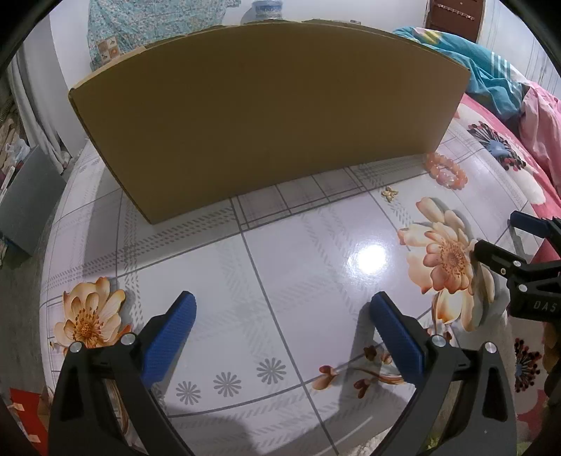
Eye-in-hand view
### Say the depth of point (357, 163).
0.166 metres

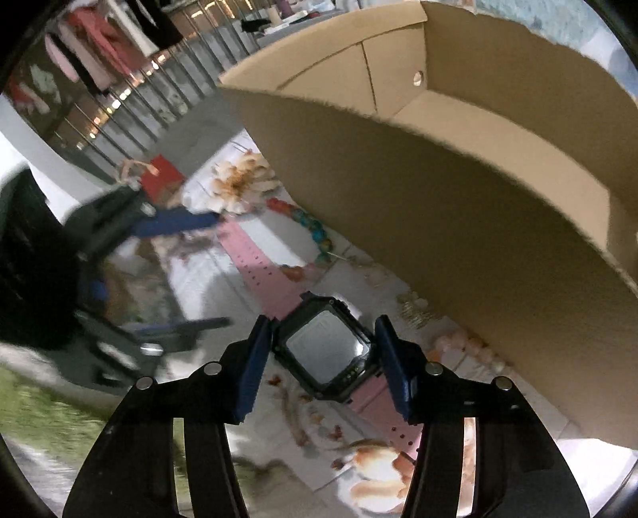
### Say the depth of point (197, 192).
0.169 metres

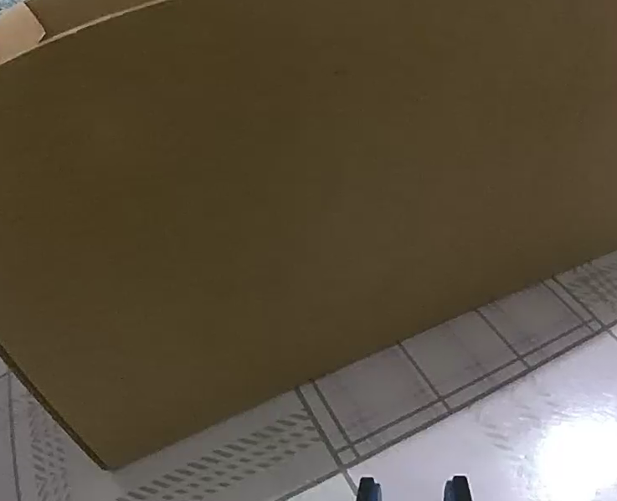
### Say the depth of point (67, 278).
0.096 metres

